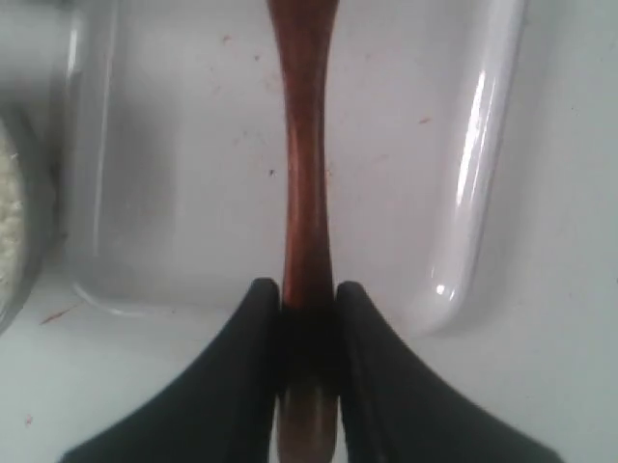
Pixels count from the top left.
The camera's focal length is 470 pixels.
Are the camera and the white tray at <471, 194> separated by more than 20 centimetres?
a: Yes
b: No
a
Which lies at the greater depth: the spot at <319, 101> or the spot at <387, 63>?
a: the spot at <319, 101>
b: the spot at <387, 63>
b
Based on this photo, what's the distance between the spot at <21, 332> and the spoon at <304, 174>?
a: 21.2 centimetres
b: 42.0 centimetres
a
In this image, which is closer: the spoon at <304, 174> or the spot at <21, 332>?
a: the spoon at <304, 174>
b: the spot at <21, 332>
a
